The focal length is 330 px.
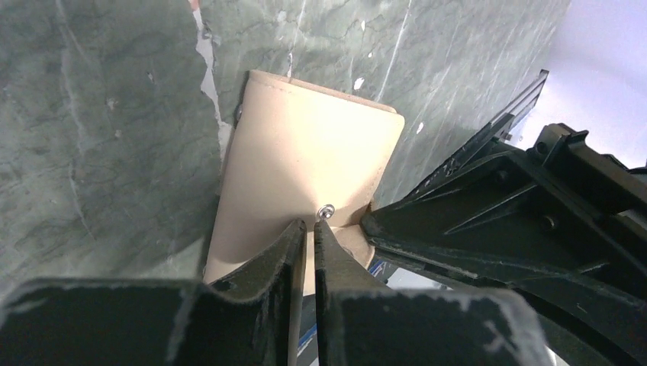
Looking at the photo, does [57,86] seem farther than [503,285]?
No

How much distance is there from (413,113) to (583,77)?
529mm

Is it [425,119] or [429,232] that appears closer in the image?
[429,232]

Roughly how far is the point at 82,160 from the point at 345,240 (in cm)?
10.8

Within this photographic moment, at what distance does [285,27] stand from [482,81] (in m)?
0.28

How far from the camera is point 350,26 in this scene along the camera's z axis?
0.495ft

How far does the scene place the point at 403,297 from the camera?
3.3 centimetres

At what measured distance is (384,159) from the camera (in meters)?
0.16

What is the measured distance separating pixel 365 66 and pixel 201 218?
0.366 ft

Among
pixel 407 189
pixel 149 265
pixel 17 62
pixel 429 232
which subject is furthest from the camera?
pixel 407 189

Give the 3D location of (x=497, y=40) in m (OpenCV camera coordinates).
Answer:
(0.166, -0.138, 0.310)

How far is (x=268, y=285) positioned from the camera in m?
0.07

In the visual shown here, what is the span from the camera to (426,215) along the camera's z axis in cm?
15.5

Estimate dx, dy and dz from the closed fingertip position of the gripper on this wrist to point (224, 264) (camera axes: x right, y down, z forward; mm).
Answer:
(-39, 19, 2)

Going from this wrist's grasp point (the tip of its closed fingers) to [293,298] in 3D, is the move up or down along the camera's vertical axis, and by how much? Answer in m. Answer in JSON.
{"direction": "down", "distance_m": 0.017}

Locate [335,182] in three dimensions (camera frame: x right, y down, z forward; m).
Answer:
(0.006, -0.001, 0.148)

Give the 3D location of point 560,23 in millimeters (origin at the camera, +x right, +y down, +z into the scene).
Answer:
(360, -245, 493)

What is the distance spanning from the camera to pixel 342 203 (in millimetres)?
156

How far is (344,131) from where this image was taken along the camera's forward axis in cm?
13.9

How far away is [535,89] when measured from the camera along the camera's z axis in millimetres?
583

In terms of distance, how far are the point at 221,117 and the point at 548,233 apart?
0.471 feet

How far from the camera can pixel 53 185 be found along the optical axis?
0.09 m

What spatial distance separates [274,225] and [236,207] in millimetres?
18

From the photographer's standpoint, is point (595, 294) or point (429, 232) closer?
point (595, 294)

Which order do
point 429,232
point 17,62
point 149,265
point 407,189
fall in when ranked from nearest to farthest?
point 17,62 → point 149,265 → point 429,232 → point 407,189

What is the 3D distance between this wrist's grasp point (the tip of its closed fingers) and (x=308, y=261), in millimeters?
18

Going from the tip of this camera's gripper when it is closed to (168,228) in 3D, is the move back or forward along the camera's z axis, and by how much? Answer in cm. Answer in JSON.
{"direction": "back", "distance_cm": 2.4}
